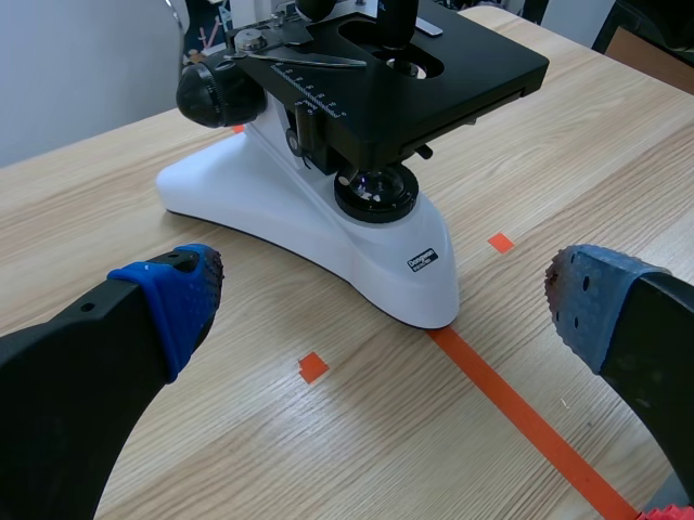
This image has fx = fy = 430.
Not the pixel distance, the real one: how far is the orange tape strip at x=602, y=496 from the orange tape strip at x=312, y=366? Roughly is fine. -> 21 centimetres
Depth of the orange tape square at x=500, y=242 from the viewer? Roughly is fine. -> 41 centimetres
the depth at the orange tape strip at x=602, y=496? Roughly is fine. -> 27 centimetres
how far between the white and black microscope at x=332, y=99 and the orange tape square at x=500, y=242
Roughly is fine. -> 25 centimetres
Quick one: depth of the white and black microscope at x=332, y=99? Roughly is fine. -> 22 centimetres
